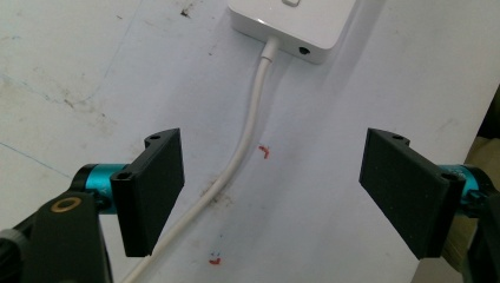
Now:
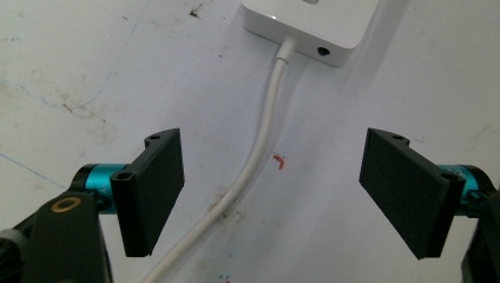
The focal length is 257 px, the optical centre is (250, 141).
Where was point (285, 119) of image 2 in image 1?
[270, 113]
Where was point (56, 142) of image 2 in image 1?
[59, 135]
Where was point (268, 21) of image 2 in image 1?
[253, 23]
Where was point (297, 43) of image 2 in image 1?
[280, 42]
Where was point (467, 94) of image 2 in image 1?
[435, 90]
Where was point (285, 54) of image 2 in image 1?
[269, 53]
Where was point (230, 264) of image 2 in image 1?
[221, 243]
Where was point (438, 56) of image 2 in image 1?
[410, 54]
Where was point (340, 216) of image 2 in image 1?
[318, 200]
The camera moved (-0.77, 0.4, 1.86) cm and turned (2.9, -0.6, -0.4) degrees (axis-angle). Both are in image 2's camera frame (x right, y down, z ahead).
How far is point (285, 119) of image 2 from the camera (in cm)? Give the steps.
In image 1: (270, 113)
Lens distortion: small
Without the rotation = (270, 113) rotated by (-2.9, 0.6, 0.4) degrees = (273, 126)
Parallax in x = 273 - 285 = -12 px
Pixels from centre = 273 - 250 = 23 px
Depth = (focal length * move right - pixels from centre * move ahead) / parallax = (257 * (-0.77) - 23 * 1.86) / (-12) = (-197.89 - 42.78) / (-12) = -240.67 / (-12) = 20.1 cm
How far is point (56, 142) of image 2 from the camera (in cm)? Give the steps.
In image 1: (59, 135)
Lens distortion: small
Without the rotation = (59, 135) rotated by (-2.9, 0.6, 0.4) degrees = (63, 147)
Parallax in x = 63 - 56 = 7 px, too small to triangulate
Depth by eye ≈ 20.1 cm
